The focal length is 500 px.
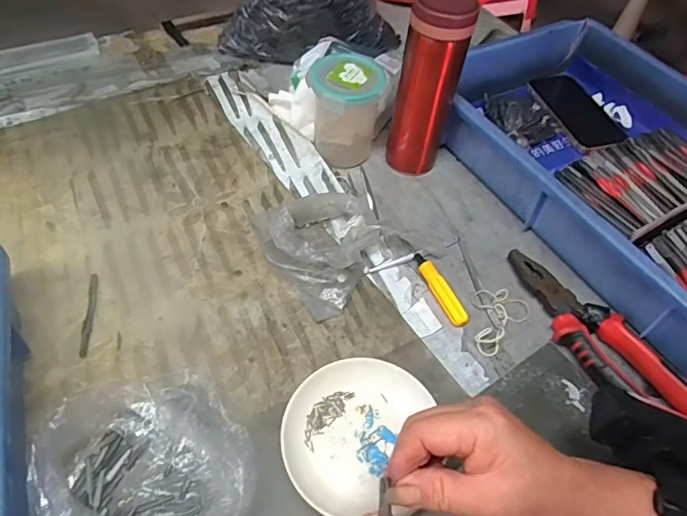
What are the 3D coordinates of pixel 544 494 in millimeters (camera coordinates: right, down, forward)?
(102, 120, 257)

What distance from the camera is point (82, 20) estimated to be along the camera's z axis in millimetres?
2088

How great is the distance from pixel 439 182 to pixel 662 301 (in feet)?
0.837

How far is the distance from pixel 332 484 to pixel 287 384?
0.087 m

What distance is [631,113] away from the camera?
668mm

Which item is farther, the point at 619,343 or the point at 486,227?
the point at 486,227

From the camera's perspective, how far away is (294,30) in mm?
636

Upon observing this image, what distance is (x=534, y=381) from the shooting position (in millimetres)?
398

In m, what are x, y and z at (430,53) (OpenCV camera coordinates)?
(0.081, -0.192, 0.466)

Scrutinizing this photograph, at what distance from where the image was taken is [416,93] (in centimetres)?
50.9

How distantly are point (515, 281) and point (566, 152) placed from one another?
0.226 m

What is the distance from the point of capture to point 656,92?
636 mm

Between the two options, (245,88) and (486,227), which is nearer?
(486,227)

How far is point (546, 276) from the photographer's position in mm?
480

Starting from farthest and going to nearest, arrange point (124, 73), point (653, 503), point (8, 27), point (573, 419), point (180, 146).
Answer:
point (8, 27) > point (124, 73) > point (180, 146) > point (573, 419) > point (653, 503)

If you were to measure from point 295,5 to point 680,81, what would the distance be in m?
0.479

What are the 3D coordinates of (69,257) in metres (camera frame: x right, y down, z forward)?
(-0.258, -0.001, 0.469)

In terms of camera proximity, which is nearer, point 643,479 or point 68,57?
point 643,479

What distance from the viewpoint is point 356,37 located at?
0.664 meters

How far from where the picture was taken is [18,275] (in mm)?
451

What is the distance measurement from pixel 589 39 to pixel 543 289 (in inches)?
16.67

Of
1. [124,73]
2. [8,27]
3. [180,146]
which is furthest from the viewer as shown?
[8,27]

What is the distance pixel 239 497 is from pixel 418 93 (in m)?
0.398
